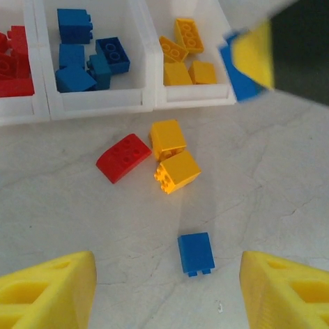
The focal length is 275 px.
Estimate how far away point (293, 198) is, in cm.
37.0
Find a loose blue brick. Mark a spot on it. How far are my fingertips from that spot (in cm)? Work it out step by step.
Where the fingertips would meet: at (168, 266), depth: about 9.3 cm
Loose blue brick: at (197, 253), depth: about 29.2 cm
Ahead = object depth - fingertip depth = 29.2 - 9.3 = 19.9 cm
Right of the fingertips: about 3.2 cm
Down from the fingertips: about 6.2 cm
Straight-line distance = sqrt(ahead^2 + right^2 + down^2) = sqrt(19.9^2 + 3.2^2 + 6.2^2) = 21.1 cm
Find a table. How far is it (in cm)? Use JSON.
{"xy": [309, 203], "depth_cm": 37.3}
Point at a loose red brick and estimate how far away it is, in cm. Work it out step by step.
Position in the image: (123, 158)
Opposite edges: (102, 173), (142, 142)
Apparent span = sqrt((142 - 102)^2 + (173 - 142)^2) = 51 px
Real span: about 5.9 cm
Distance from the camera = focal length * real span / apparent span = 275 * 5.9 / 51 = 31.8 cm
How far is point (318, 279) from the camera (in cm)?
7.0
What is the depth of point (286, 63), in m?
0.132
